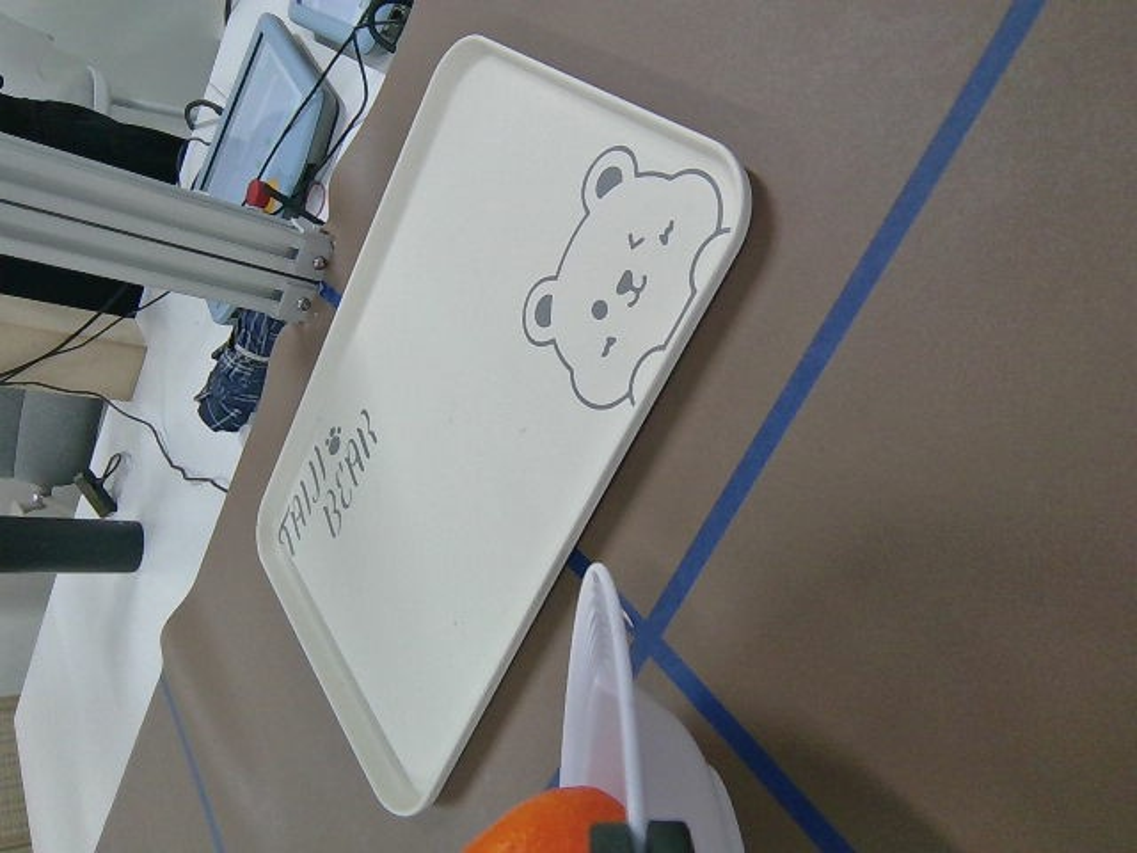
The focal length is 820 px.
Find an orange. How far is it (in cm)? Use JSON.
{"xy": [555, 818], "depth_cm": 16.7}
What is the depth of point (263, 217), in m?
0.554
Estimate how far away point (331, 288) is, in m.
0.572
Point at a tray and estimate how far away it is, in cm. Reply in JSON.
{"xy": [558, 230], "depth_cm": 41.3}
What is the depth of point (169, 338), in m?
1.120
